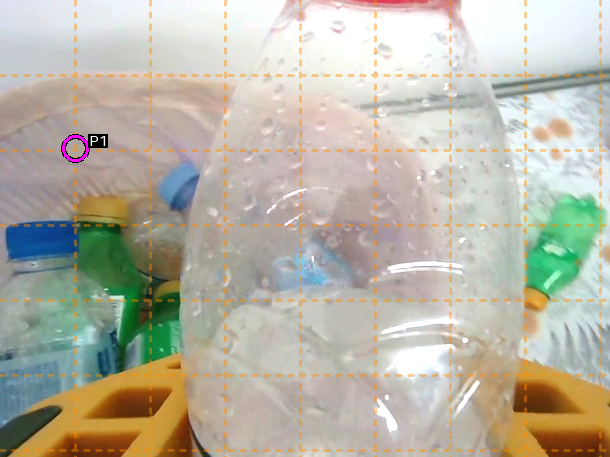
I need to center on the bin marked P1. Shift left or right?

left

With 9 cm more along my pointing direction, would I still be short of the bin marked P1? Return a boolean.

True

